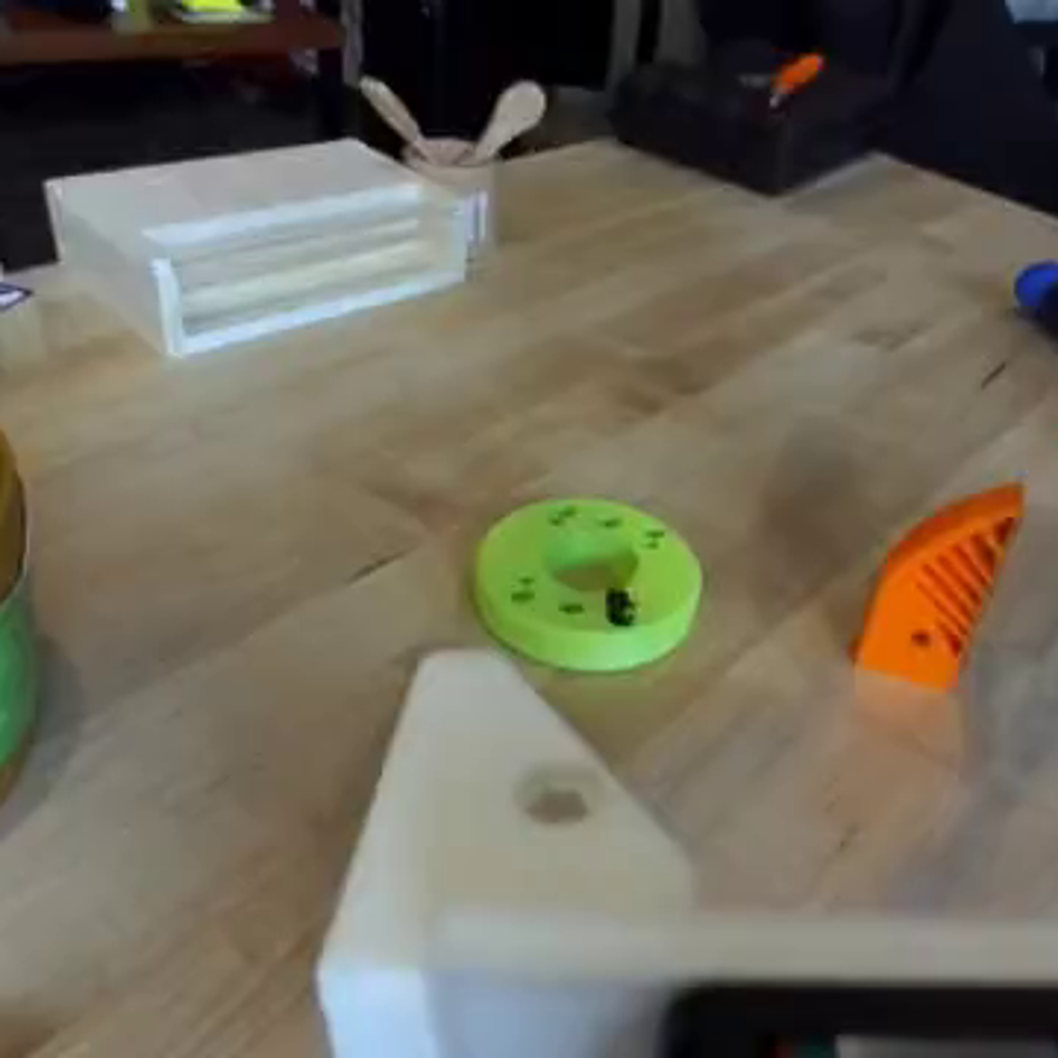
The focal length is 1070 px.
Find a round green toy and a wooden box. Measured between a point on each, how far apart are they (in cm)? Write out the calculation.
Round green toy: at (592, 577), depth ≈ 43.3 cm
Wooden box: at (233, 248), depth ≈ 53.7 cm
Difference in the image plane ≈ 24.9 cm
Depth difference = 53.7 - 43.3 = 10.4 cm
Distance = sqrt(difference in the image plane^2 + depth difference^2) = sqrt(24.9^2 + 10.4^2) = 27.0 cm
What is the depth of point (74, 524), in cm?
41.8
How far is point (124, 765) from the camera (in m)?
0.33
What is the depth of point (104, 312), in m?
0.55
